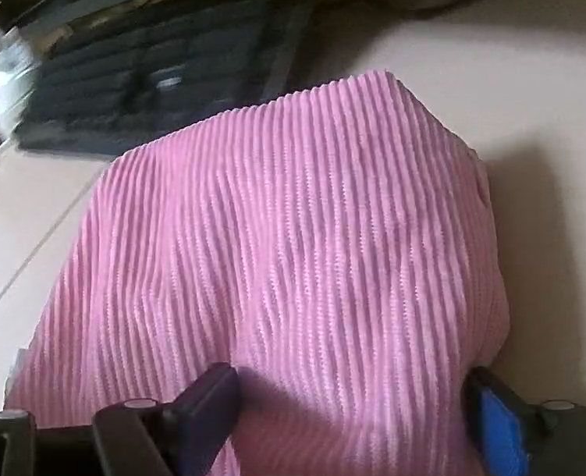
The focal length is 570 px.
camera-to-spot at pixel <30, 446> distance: 7.8 cm
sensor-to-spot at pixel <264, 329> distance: 14.0 cm
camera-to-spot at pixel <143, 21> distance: 43.6 cm
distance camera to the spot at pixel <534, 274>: 19.7 cm
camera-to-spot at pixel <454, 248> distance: 13.8 cm
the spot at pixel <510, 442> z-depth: 9.8 cm
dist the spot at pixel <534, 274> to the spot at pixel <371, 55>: 19.7 cm
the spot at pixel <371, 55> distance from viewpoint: 34.5 cm
